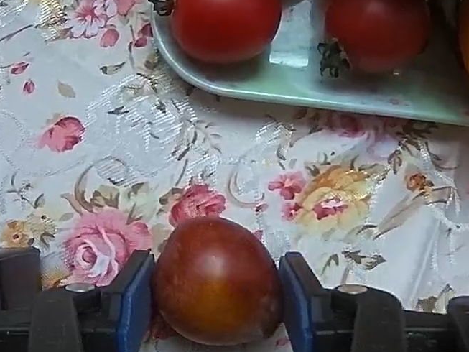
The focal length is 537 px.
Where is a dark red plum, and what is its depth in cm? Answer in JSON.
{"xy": [216, 285], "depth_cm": 12.9}
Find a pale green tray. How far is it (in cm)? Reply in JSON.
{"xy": [286, 92], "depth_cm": 16.8}
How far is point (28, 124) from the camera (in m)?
0.172
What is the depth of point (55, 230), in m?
0.167
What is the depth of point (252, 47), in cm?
15.8
